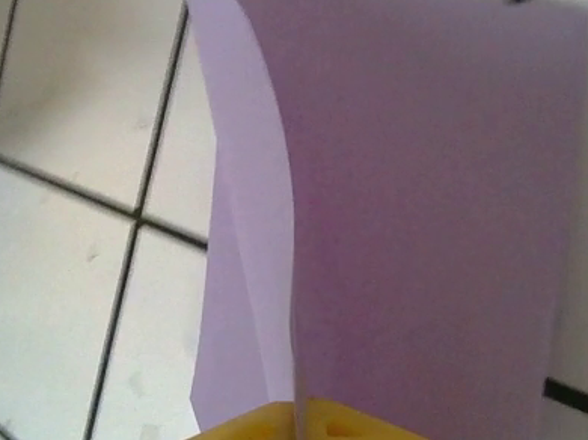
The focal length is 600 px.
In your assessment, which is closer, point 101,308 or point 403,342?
point 403,342

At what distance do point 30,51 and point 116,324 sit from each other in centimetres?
11.5

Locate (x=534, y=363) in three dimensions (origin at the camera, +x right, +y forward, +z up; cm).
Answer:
(4.9, 12.2, -2.9)

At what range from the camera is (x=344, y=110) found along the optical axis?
0.147 metres

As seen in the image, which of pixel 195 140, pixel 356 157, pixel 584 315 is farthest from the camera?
pixel 195 140

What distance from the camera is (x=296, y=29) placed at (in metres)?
0.156

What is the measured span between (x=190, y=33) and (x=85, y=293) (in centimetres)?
9.4

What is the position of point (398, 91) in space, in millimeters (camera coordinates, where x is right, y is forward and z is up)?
(25, 141, 30)

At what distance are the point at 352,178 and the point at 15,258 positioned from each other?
0.491 feet

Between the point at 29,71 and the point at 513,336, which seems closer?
the point at 513,336

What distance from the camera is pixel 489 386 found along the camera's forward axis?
126 mm

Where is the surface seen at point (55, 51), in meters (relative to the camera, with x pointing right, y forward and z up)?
(-0.090, 0.221, 0.063)

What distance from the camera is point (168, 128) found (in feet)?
0.608

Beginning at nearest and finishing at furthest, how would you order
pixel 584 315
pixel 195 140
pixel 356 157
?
pixel 584 315
pixel 356 157
pixel 195 140

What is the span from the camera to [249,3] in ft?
0.543

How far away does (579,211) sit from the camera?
0.120 metres

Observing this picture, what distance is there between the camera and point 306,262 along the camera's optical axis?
14.7cm

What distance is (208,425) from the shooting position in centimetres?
17.0

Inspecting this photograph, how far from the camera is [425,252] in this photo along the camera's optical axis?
5.30 inches

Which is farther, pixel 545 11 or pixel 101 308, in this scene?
pixel 101 308

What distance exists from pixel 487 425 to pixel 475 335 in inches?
0.74

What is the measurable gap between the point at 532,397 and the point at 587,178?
4.6 centimetres

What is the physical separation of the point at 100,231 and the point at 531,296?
13.9 centimetres
